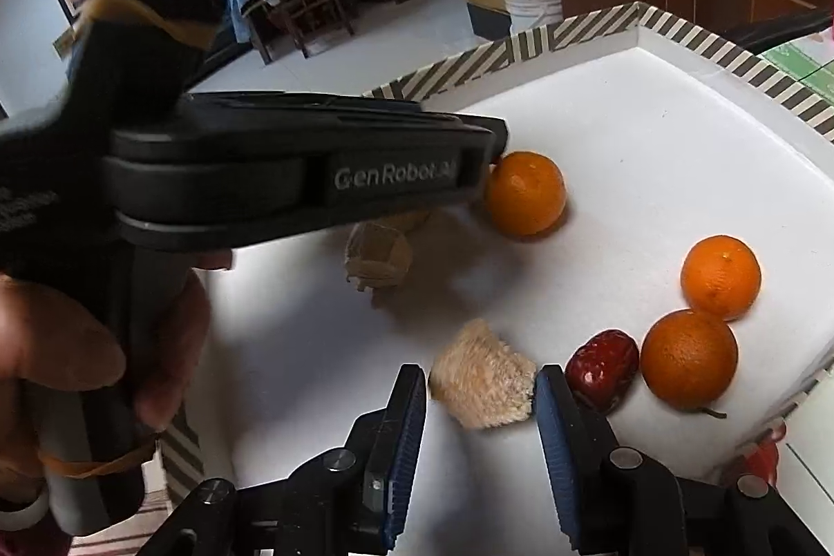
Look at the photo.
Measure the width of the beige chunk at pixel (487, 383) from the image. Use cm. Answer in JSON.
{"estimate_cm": 3.3}
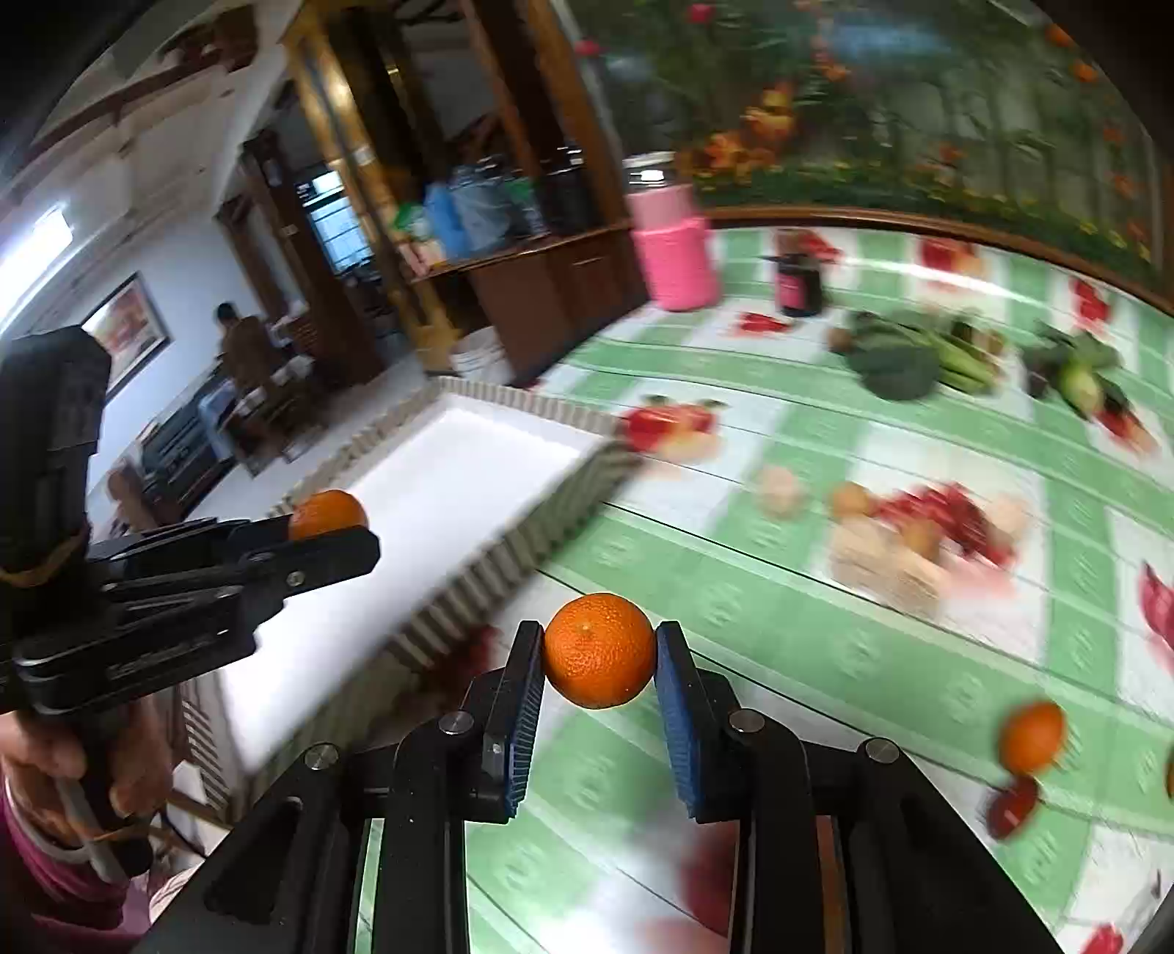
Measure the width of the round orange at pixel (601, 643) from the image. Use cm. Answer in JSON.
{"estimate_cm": 2.8}
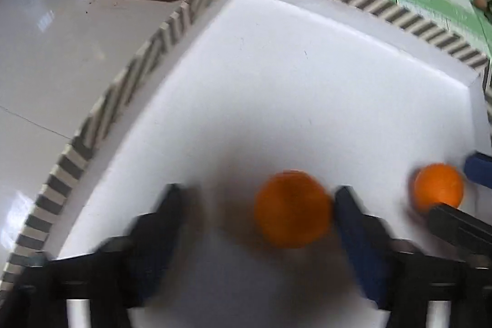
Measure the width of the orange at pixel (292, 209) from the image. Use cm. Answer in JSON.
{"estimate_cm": 3.2}
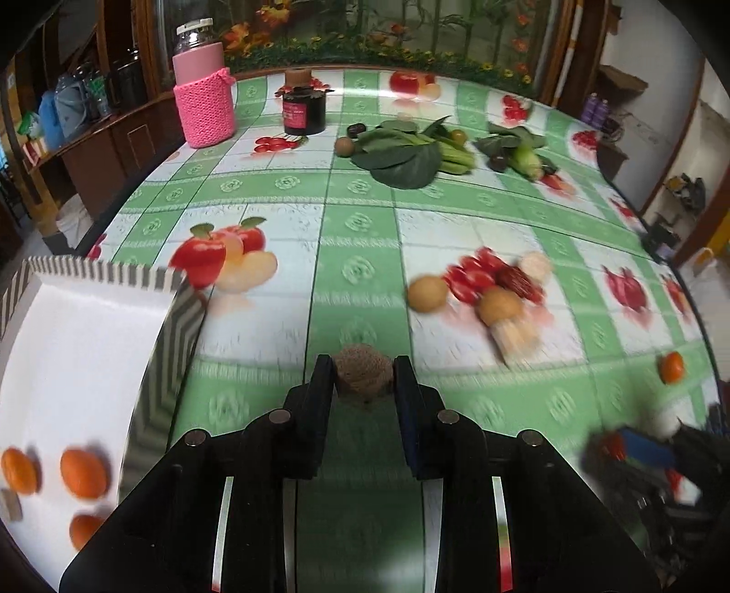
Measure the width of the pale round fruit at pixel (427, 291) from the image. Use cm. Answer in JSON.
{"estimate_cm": 2.3}
